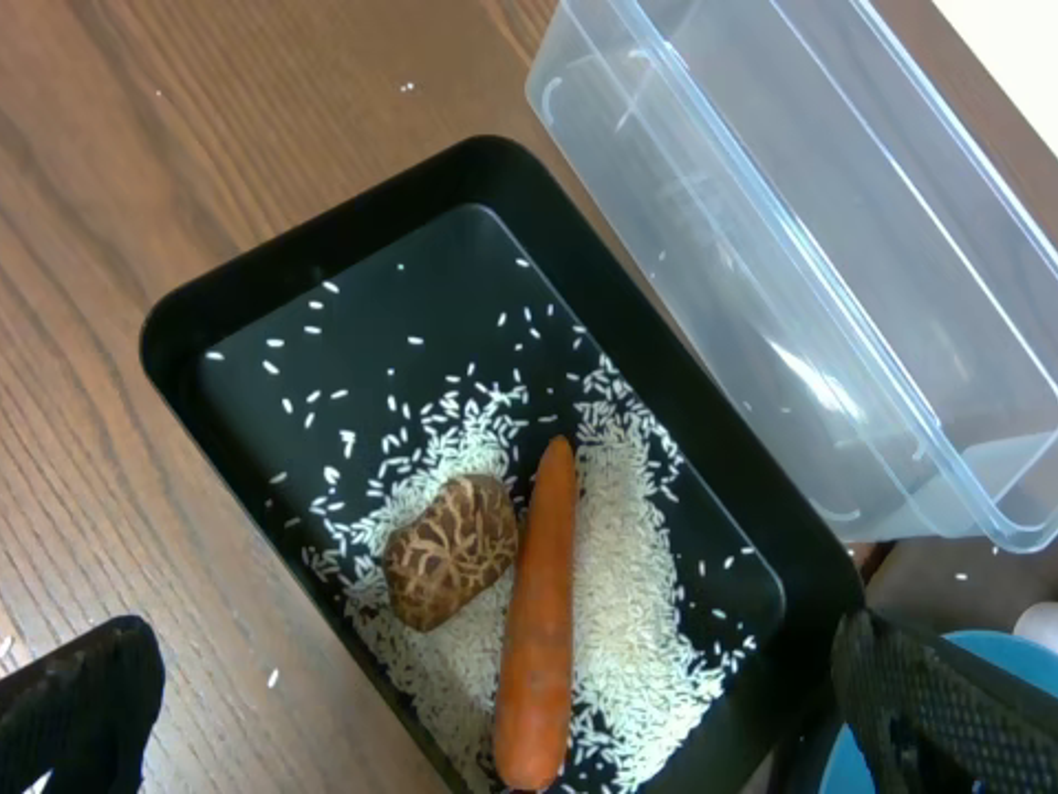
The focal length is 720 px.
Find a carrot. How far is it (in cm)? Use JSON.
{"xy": [536, 651], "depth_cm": 26.9}
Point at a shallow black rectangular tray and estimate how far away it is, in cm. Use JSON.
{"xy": [474, 210], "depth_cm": 34.7}
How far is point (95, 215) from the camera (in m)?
0.296
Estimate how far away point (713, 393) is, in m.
0.321
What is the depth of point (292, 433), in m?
0.291
